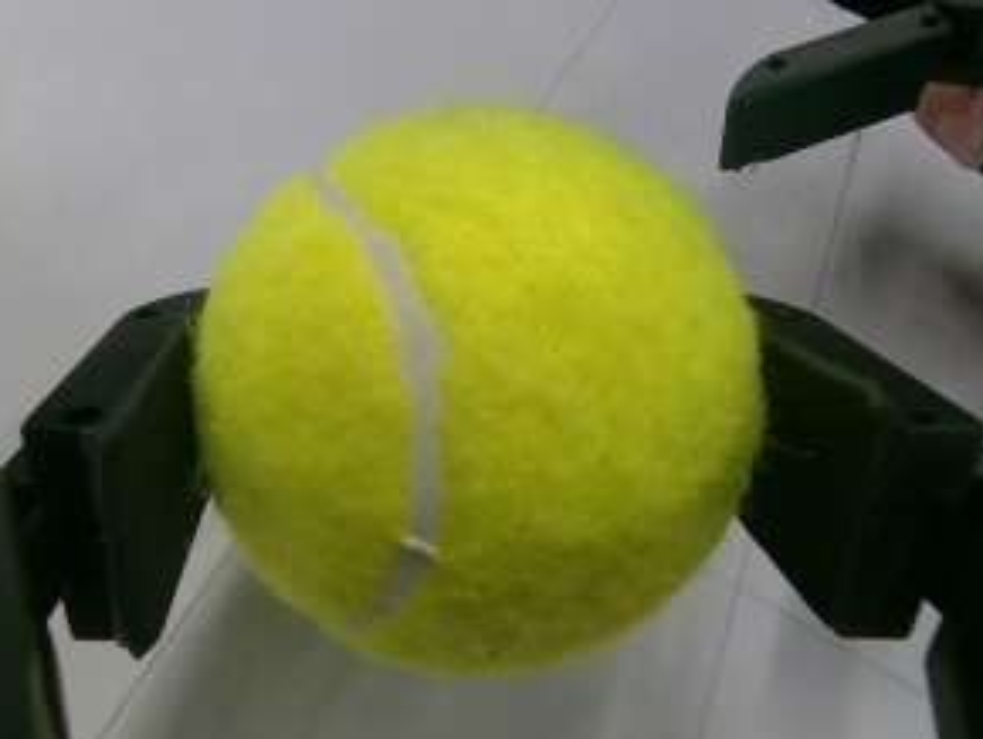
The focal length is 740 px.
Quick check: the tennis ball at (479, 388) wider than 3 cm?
yes
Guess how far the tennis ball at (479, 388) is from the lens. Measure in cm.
7.3 cm
